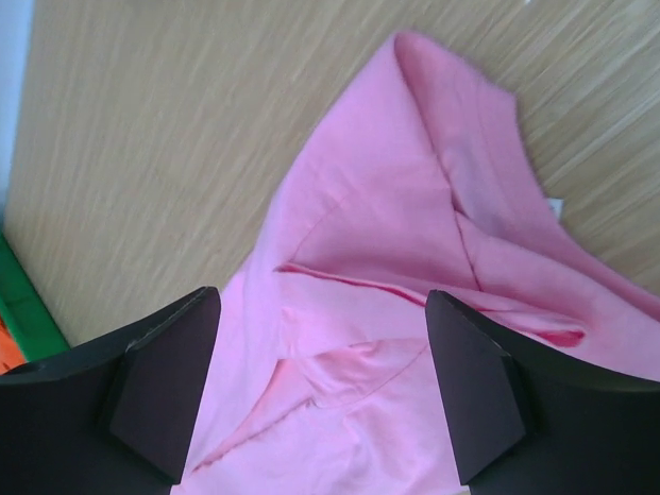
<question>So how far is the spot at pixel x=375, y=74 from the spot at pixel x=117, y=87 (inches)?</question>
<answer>11.8 in</answer>
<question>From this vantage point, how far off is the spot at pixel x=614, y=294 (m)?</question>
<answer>0.199 m</answer>
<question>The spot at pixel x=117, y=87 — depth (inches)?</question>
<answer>16.3 in</answer>
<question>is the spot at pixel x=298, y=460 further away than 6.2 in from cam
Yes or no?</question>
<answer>yes</answer>
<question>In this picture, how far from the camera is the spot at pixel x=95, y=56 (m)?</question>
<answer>0.426 m</answer>
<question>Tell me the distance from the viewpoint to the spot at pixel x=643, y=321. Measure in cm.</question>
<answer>19.5 cm</answer>
